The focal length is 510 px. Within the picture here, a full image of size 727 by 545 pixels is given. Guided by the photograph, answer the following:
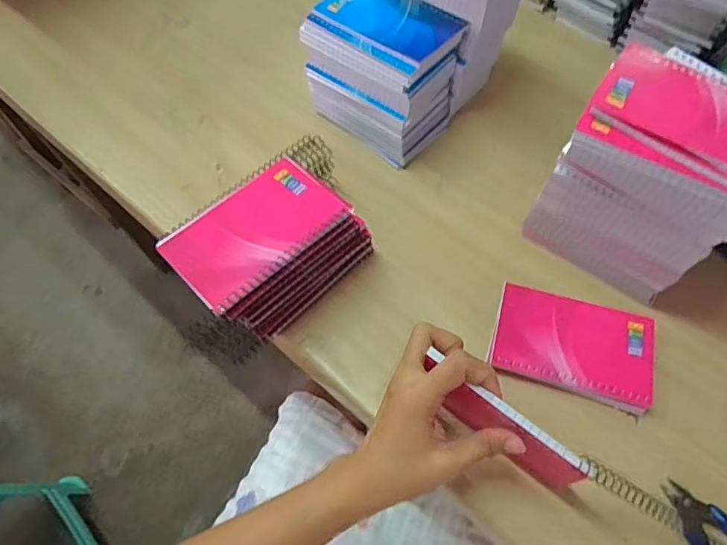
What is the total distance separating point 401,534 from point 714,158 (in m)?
0.469

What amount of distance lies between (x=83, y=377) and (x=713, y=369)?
5.078 feet

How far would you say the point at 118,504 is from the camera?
4.287 feet

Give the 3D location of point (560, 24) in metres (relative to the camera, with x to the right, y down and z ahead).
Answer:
(0.263, -0.330, 0.674)

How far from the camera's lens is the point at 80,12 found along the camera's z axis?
738mm

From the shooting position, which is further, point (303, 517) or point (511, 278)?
point (511, 278)

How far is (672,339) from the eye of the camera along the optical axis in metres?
0.447

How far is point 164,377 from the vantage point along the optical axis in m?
1.440

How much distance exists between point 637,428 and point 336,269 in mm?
286

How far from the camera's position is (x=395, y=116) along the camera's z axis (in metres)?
0.510

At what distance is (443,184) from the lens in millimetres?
549

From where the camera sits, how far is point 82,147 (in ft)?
1.994

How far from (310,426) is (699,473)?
0.391m

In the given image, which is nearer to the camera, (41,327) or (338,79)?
(338,79)

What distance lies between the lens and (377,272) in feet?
1.604

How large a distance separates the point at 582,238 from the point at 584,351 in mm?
102

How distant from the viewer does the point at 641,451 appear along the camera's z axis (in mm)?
404

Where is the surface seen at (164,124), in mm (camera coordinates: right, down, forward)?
(-232, -173, 605)

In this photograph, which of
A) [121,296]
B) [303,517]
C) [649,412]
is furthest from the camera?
[121,296]

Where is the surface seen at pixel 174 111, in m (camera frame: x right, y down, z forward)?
(-0.225, -0.192, 0.615)

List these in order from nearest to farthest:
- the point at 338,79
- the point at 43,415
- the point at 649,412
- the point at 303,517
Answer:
the point at 303,517, the point at 649,412, the point at 338,79, the point at 43,415

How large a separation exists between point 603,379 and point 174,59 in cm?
62.2

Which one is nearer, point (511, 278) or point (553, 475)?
point (553, 475)
